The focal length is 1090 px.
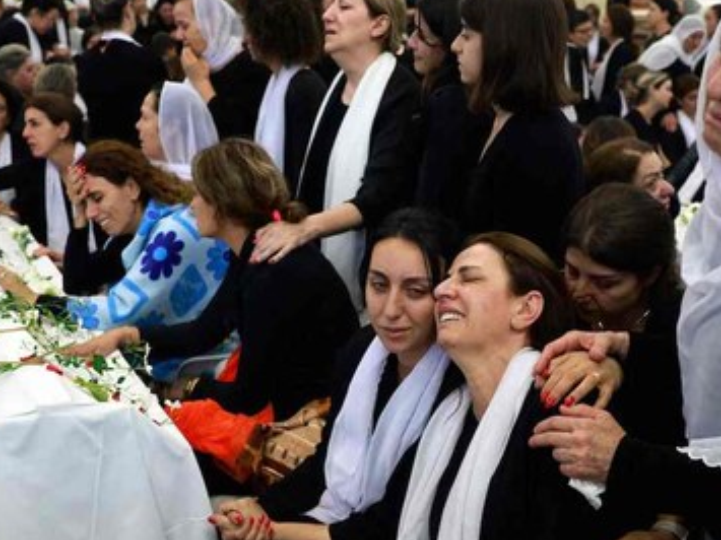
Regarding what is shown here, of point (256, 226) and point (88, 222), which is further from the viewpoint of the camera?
point (88, 222)

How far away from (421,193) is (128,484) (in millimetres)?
1315

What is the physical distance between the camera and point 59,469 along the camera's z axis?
2429 millimetres

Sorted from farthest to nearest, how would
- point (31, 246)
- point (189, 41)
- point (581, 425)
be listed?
point (189, 41), point (31, 246), point (581, 425)

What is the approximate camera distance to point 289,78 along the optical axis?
13.6ft

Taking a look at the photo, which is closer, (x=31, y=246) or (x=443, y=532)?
(x=443, y=532)

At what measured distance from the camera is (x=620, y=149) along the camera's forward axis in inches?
136

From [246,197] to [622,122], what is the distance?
1.78 metres

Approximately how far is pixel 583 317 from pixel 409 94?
1.40 metres

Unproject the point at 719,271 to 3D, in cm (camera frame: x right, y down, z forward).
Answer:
(53, 0, 160)

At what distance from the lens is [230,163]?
319 cm

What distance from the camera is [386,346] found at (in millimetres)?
2484

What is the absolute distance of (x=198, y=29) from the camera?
4913 millimetres

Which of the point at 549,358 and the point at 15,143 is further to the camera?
the point at 15,143

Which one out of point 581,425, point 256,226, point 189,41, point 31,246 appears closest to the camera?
point 581,425

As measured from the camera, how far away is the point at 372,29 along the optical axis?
3.65 metres

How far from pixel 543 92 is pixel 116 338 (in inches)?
55.0

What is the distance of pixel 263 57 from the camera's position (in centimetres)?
417

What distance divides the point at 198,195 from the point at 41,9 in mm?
7466

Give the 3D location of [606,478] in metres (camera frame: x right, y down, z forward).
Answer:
(0.38, 0.32, 1.68)

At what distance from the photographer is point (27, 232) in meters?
4.17

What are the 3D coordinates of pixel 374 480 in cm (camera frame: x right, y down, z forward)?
(3, 48, 247)

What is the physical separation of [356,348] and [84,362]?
2.38ft
